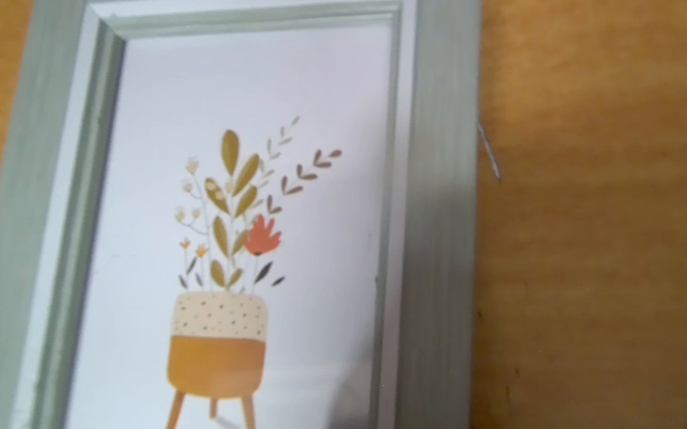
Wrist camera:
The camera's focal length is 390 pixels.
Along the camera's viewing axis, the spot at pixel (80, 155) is 13 cm out.
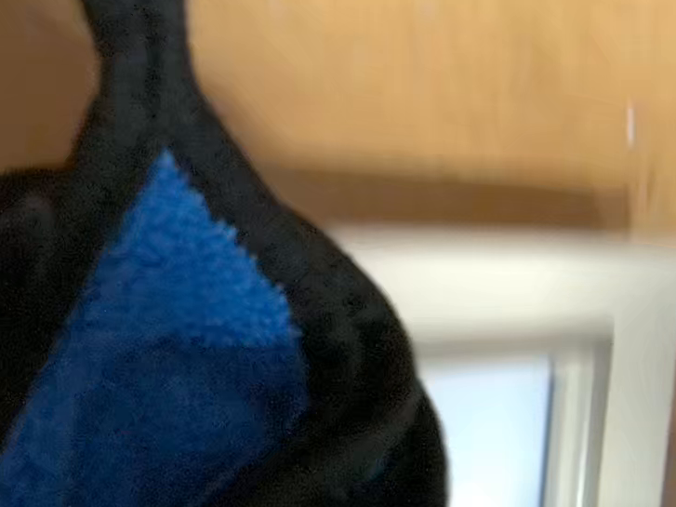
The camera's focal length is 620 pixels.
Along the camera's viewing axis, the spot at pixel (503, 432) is 15 cm out.
